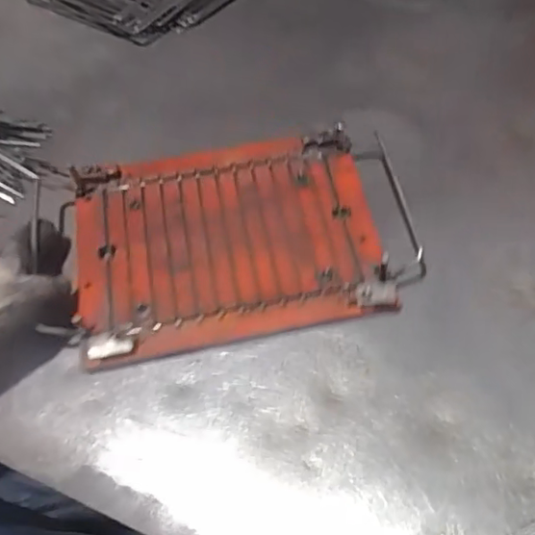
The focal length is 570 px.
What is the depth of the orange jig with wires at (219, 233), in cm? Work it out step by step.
Edges: (73, 272), (412, 221)
Physical span ≈ 35.7 cm
Apparent span = √((412 - 73)² + (272 - 221)²) = 343 px
Distance from the camera = focal length · physical span / apparent span = 570 · 35.7 / 343 = 59.3 cm
